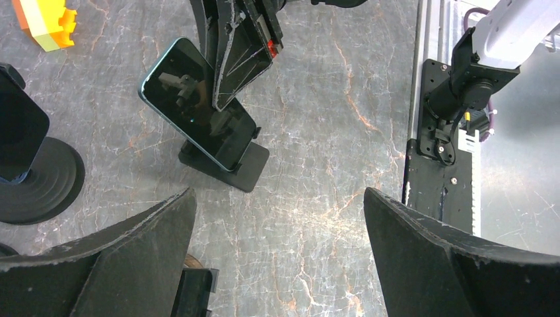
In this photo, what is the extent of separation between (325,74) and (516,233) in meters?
0.40

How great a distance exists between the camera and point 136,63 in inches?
17.20

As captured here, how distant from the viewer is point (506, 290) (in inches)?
2.17

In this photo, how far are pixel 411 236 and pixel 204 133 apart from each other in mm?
245

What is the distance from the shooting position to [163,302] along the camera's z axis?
4.24 inches

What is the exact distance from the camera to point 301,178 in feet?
1.38

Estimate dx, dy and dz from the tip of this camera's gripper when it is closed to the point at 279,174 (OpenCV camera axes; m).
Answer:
(-0.005, 0.004, 0.269)

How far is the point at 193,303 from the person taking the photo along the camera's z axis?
298mm

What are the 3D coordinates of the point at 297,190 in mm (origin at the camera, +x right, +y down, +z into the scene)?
(19, 45, 414)

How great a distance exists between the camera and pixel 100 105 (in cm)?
40.5

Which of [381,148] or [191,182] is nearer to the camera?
[191,182]

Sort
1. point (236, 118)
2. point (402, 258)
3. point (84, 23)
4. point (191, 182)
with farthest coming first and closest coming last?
1. point (84, 23)
2. point (191, 182)
3. point (236, 118)
4. point (402, 258)

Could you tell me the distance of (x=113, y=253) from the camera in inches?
2.99

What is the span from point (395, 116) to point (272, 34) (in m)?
0.29

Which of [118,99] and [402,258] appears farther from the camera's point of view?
[118,99]

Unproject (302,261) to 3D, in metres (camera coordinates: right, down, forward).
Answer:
(0.024, 0.137, 0.383)

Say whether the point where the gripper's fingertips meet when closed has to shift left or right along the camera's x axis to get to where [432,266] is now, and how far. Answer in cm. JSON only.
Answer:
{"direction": "right", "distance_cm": 4.4}

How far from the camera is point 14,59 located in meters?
0.41

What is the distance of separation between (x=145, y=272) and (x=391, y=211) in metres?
0.09

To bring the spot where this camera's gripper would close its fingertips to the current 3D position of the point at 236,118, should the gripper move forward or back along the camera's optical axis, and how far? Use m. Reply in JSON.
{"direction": "forward", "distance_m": 0.182}

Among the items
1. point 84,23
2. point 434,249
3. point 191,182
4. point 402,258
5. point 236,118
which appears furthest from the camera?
point 84,23

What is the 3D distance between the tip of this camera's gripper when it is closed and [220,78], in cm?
17.5

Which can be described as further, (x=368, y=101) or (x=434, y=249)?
(x=368, y=101)

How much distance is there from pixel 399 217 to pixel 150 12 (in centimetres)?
52.5

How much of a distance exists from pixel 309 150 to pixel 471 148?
29.0cm

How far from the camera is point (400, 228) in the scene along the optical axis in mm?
102

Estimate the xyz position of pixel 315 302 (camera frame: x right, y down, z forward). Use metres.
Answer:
(0.041, 0.186, 0.370)
